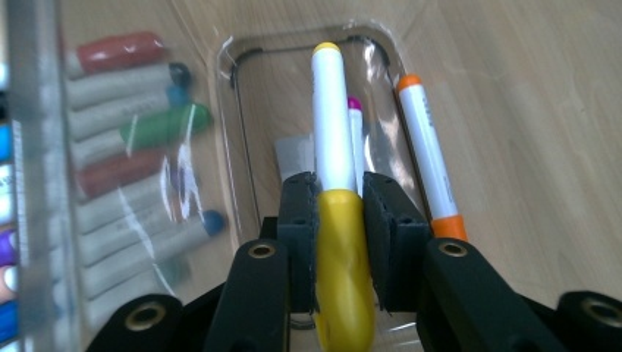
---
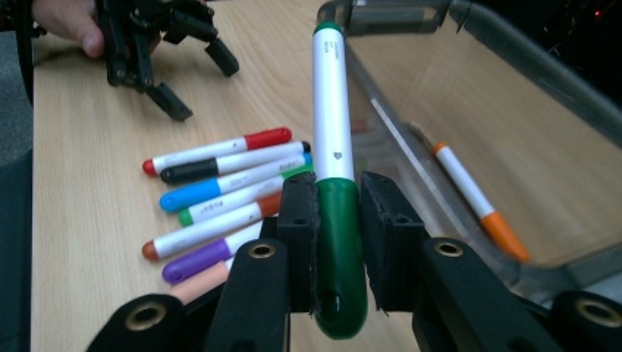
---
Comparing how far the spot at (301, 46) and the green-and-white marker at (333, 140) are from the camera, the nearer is the green-and-white marker at (333, 140).
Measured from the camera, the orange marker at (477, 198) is 29 cm away.
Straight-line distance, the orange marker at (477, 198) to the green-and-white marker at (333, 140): 23 cm.
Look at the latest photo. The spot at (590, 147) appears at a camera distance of 23 cm.
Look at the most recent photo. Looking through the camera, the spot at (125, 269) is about 23 cm away.
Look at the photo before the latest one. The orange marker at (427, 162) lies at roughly 18 cm from the camera.
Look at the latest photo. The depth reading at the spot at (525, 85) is 26 cm.
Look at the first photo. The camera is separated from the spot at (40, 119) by 17 cm.
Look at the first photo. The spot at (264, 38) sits 21 cm from the camera.
